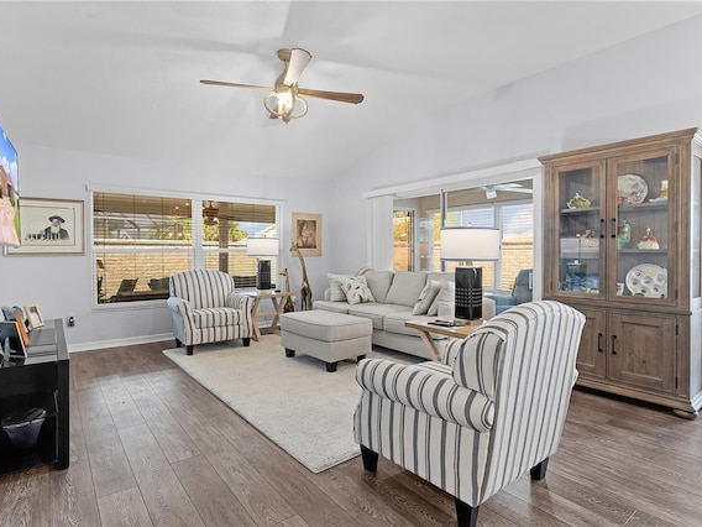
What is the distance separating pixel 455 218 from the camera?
5.86 m

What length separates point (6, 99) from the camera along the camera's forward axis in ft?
12.5

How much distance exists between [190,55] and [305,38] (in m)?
1.00

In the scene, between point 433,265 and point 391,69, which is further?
point 433,265

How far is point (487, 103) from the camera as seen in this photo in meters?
4.67

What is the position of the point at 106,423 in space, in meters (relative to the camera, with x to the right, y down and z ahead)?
(-1.63, 1.07, 2.79)

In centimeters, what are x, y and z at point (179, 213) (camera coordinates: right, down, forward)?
(-233, -68, 571)

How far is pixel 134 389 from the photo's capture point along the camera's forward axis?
3.48m

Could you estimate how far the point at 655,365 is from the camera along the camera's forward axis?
311 cm

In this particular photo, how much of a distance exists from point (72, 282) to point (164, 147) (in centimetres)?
193

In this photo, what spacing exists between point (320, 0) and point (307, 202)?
393 centimetres

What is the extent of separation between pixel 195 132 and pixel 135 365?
2685 millimetres

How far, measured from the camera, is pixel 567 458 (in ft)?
7.80

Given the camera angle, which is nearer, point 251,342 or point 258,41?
point 258,41

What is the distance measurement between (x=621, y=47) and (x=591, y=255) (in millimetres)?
1781

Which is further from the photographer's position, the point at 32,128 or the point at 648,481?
the point at 32,128

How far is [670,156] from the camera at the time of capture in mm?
3039

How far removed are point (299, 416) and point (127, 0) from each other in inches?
123

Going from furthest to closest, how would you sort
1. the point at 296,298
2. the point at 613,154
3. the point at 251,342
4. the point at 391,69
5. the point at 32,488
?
the point at 296,298, the point at 251,342, the point at 391,69, the point at 613,154, the point at 32,488

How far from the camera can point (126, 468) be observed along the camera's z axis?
7.25ft

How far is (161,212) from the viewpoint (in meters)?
5.57

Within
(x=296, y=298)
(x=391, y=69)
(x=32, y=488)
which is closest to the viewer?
(x=32, y=488)

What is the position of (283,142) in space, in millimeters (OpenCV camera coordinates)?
(-891, -1588, 5566)
